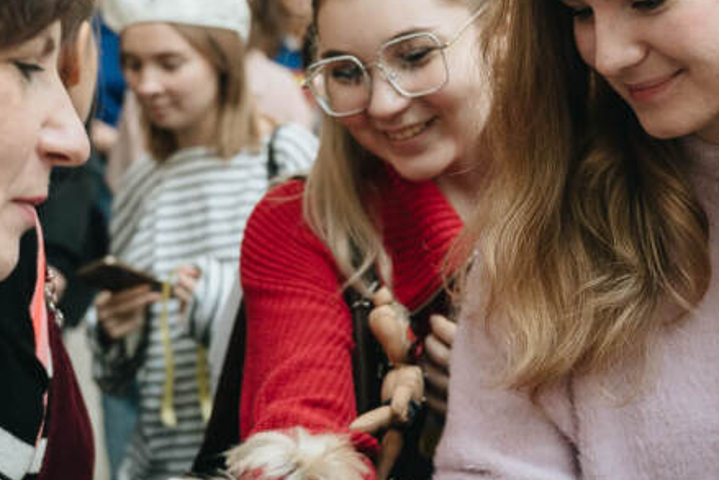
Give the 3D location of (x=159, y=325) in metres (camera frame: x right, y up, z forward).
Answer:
(-0.52, -0.22, 3.31)

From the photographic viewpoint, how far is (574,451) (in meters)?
1.84

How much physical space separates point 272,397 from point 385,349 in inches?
8.5

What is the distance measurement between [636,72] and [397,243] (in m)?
0.73

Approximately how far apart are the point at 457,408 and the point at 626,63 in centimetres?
59

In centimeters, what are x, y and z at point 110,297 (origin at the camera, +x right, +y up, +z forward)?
(-64, -15, 329)

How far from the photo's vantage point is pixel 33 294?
2095mm

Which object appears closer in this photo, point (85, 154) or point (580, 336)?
point (85, 154)

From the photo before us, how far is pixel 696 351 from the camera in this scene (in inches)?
70.8

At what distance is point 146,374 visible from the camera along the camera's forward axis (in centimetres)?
340

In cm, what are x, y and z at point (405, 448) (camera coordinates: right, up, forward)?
(8, -36, 214)

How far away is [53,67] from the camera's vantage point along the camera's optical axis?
134cm

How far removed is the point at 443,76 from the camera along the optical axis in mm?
2279

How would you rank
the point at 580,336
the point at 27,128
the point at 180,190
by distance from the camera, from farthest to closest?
the point at 180,190, the point at 580,336, the point at 27,128

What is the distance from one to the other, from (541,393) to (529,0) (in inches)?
24.9

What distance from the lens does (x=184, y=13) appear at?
3.97 m

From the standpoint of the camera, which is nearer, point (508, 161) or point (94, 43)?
point (508, 161)

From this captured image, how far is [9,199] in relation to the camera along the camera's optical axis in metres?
1.30

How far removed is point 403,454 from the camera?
2134 mm

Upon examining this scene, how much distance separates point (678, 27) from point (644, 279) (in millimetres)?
390

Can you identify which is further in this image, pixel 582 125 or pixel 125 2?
pixel 125 2

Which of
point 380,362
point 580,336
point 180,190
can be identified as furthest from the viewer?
point 180,190

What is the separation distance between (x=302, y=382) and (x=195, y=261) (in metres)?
1.56
